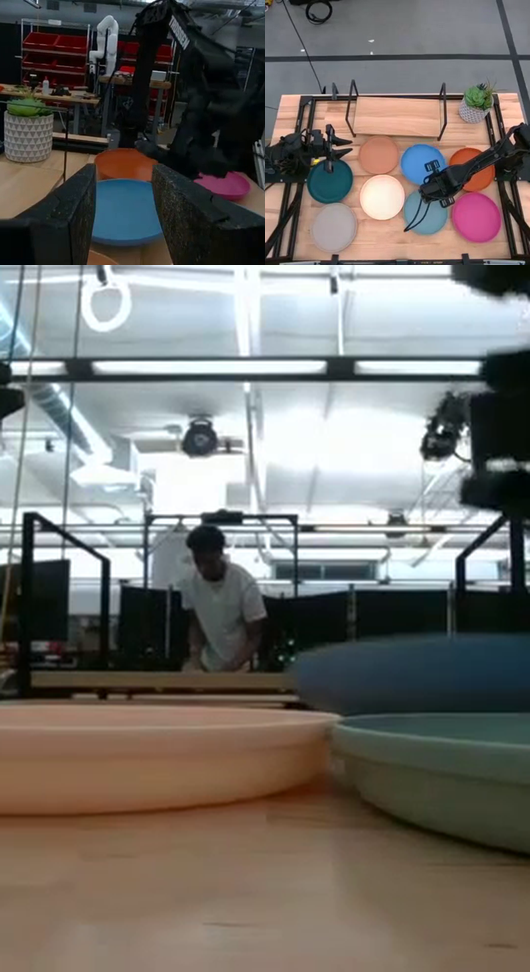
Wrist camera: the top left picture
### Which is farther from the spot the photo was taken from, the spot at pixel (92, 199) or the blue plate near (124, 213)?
the blue plate near (124, 213)

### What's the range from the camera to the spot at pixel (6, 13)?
3.86 m

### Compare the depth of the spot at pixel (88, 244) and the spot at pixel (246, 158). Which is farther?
the spot at pixel (246, 158)

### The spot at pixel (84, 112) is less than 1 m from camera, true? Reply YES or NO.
NO

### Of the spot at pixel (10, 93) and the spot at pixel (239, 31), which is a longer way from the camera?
the spot at pixel (239, 31)

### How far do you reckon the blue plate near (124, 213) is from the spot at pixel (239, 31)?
5.01 m

